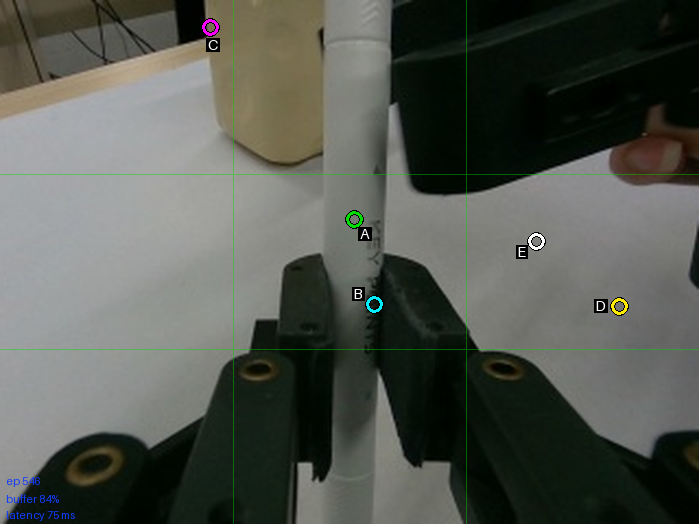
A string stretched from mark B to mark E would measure 0.22 m.
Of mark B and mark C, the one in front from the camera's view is mark B.
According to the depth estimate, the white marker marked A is 0.08 m from the camera.
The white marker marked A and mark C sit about 0.26 m from each other.
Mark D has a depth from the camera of 0.25 m.
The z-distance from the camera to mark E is 0.29 m.
